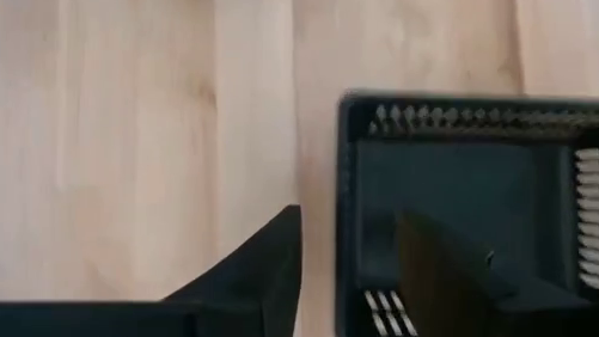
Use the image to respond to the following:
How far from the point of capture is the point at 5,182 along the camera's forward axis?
0.740 feet

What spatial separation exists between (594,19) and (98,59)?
0.30 meters

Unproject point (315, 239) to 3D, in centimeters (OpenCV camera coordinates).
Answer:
(0.9, 4.0, 22.0)

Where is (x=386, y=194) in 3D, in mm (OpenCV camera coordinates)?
(50, 15, 220)

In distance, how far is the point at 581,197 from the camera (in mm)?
216

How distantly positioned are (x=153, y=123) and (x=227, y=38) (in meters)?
0.07

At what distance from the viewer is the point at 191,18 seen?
0.749 ft

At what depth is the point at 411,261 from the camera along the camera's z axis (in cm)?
9.2

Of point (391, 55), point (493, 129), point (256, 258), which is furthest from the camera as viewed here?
point (391, 55)

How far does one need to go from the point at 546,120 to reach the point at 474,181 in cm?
5.1

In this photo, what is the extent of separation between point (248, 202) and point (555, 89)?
0.631ft

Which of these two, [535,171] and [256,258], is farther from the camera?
[535,171]

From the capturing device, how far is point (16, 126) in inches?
8.95

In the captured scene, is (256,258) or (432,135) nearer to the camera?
(256,258)

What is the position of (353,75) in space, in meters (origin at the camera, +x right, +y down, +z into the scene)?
(0.032, -0.054, 0.224)

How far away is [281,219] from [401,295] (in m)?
0.14

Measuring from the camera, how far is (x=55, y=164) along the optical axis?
0.23 metres

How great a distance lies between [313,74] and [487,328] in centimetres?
18.3

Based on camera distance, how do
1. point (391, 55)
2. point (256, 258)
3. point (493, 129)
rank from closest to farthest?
1. point (256, 258)
2. point (493, 129)
3. point (391, 55)

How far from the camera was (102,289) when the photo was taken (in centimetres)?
22.1

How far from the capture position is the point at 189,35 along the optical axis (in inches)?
8.97

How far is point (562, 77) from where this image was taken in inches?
8.67
